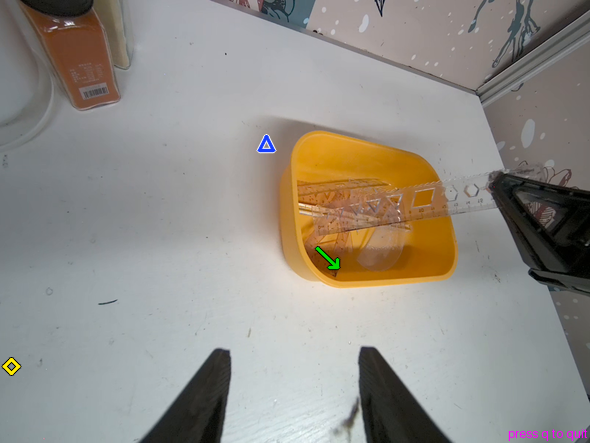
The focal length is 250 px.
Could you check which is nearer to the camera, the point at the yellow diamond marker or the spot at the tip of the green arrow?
The point at the yellow diamond marker.

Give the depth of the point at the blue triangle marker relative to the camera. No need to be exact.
That's 325 millimetres.

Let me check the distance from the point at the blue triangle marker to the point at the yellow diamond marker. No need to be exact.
About 294 millimetres, straight-line.

